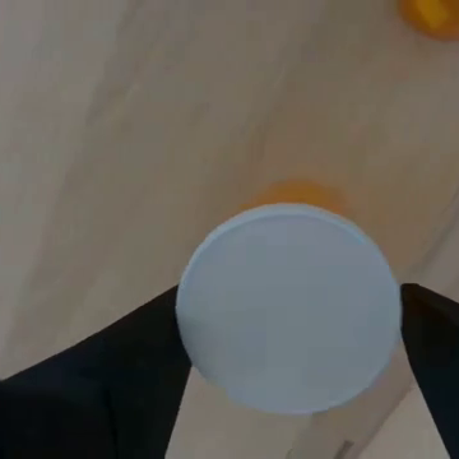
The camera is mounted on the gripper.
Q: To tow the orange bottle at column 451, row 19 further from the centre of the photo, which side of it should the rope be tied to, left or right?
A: right
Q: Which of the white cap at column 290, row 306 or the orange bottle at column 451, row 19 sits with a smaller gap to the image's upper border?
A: the orange bottle
